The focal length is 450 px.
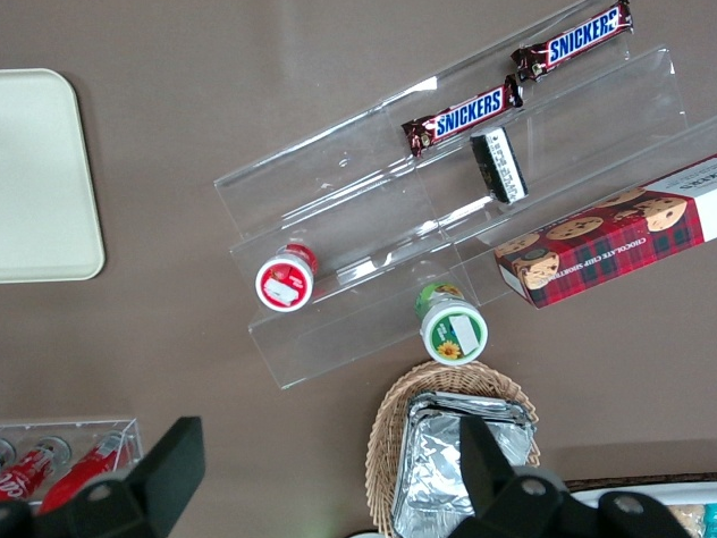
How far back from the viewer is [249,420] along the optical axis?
0.649m

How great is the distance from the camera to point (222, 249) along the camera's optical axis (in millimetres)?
588

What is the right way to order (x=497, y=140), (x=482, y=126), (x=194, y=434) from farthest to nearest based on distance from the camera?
(x=482, y=126), (x=497, y=140), (x=194, y=434)

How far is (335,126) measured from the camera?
545mm

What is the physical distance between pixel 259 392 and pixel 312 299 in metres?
0.206

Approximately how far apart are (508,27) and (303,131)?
0.267m

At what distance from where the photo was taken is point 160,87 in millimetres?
540

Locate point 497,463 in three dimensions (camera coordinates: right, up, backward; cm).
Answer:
(3.4, -4.7, -11.0)

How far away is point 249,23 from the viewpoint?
20.61 inches

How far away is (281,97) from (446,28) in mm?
208

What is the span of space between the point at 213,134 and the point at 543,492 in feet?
1.792

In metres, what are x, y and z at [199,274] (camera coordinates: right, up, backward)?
(-0.210, -0.007, -0.596)

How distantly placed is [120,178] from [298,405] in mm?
380

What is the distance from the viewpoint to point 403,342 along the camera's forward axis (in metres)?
0.614

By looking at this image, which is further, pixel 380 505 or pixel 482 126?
pixel 380 505

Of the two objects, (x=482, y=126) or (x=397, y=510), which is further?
(x=397, y=510)

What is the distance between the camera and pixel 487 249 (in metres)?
0.531

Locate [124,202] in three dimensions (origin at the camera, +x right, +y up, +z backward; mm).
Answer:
(-296, 84, -575)

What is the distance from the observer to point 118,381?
64.2cm

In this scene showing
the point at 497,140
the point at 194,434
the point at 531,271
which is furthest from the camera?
the point at 497,140

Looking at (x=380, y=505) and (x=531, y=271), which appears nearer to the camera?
(x=531, y=271)

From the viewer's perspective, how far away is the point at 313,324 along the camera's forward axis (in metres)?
0.527

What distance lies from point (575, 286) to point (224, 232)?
1.362ft
